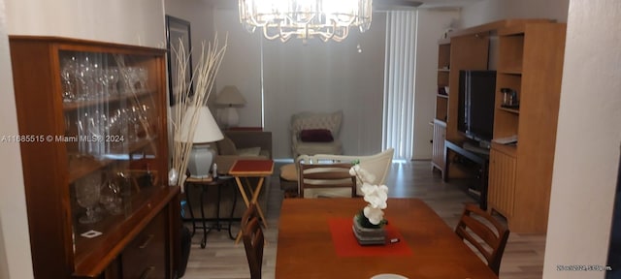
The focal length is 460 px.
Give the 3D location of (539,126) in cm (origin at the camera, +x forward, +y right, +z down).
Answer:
(405, 201, -12)

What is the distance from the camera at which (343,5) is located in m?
2.65

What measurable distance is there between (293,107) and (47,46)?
5592mm

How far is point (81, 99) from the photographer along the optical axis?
208cm

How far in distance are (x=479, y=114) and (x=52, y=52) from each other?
4.40m

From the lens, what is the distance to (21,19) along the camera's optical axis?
6.57 feet

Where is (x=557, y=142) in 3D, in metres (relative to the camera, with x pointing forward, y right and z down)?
(0.80, 0.43, 0.01)

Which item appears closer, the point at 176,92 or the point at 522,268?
the point at 522,268

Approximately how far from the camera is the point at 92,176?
2203 mm

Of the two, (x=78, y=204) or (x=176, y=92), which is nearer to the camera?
(x=78, y=204)

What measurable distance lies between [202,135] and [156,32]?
1.03 metres

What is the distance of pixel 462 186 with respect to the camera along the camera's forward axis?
568 centimetres

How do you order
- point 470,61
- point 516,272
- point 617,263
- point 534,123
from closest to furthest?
point 617,263
point 516,272
point 534,123
point 470,61

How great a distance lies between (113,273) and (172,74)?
9.09 ft

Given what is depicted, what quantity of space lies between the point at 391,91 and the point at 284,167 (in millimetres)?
2965

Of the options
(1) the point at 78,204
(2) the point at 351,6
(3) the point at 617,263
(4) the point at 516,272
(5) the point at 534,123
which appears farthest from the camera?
(5) the point at 534,123

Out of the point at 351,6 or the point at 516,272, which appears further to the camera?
the point at 516,272

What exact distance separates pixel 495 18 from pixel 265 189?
3.67m

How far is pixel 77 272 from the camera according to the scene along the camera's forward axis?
1817mm

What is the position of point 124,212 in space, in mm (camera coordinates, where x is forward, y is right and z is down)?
(2457, -990, 390)

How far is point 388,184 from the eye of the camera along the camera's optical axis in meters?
5.98

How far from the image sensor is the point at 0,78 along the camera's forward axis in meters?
0.81

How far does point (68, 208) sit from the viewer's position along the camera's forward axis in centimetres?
182
